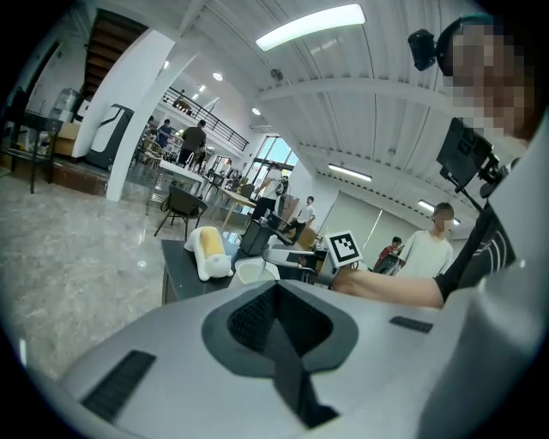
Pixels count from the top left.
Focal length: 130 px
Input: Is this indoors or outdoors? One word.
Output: Indoors
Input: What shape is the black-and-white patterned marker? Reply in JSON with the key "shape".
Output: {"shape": "square"}
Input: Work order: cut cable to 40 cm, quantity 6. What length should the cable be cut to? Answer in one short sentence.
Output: The cable should be cut to 40 cm.
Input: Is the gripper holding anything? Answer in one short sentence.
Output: No, the gripper doesn't appear to be holding anything.
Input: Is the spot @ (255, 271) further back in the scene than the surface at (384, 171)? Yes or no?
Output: No
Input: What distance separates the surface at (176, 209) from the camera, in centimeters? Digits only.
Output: 125.8
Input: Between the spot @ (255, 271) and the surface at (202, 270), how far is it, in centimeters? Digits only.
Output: 13.0
